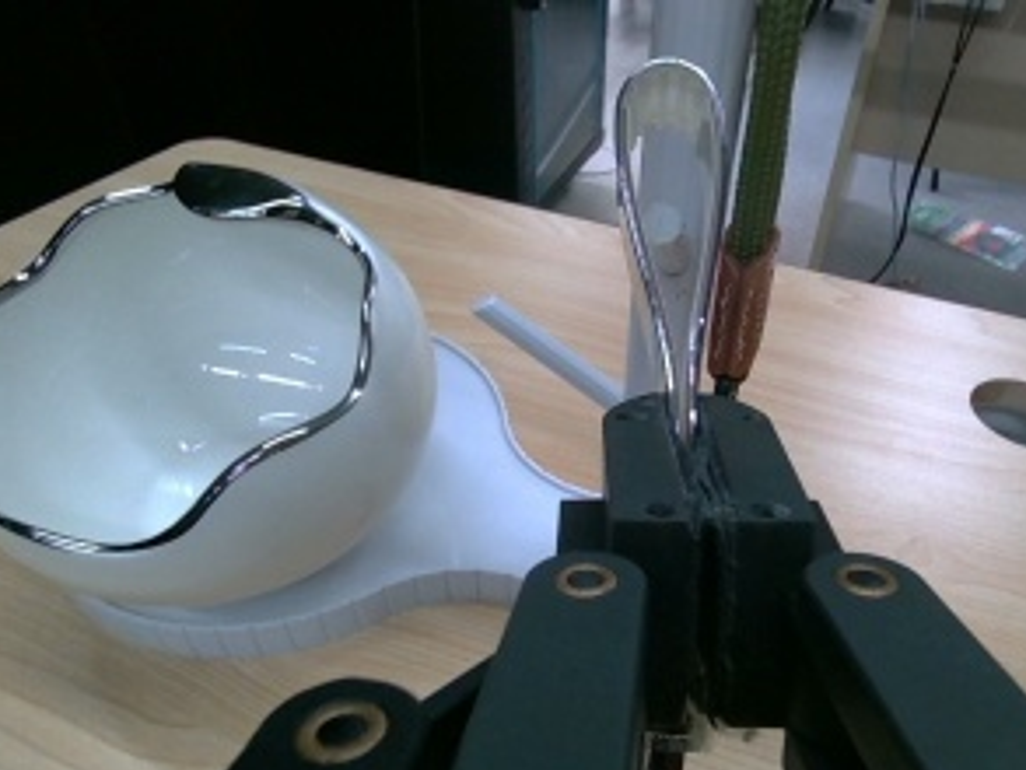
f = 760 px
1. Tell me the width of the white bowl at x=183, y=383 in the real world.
Looks like 4.7 in.
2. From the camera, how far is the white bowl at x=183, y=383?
10.4 in or so.
